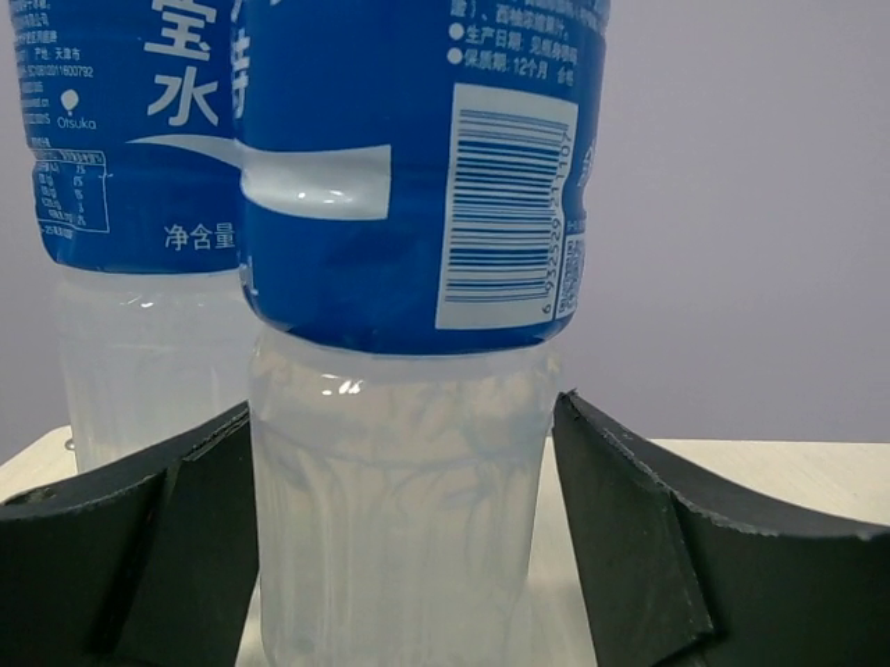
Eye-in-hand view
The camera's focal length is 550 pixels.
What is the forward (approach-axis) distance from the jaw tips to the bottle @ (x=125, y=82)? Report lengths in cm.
2.8 centimeters

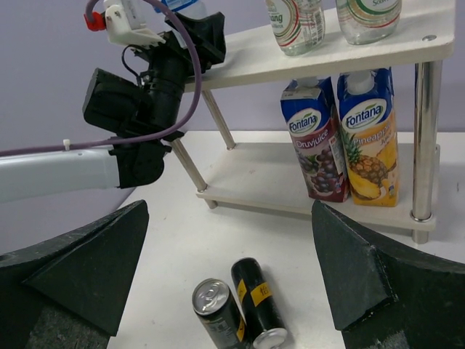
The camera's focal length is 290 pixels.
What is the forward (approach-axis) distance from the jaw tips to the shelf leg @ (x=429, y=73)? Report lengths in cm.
18.9 centimeters

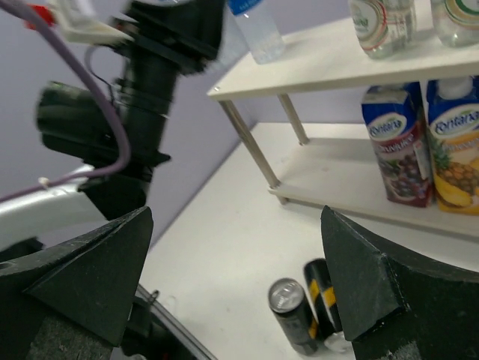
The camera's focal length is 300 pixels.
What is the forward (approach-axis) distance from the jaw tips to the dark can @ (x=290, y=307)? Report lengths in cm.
4.5 centimeters

